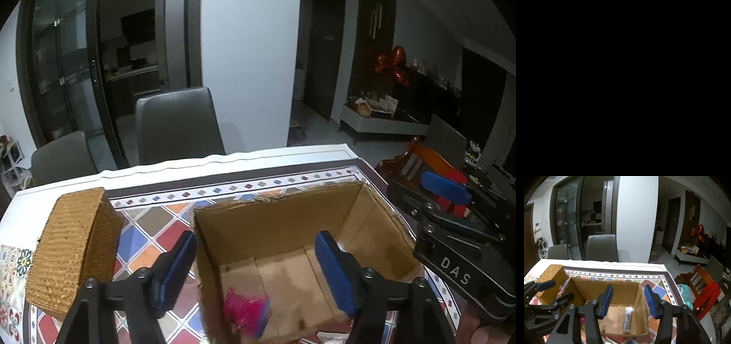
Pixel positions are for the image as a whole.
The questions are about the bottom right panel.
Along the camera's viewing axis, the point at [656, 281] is 0.45m out.
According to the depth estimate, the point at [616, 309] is 0.29m from the camera.
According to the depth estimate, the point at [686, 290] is 0.53m from the camera.
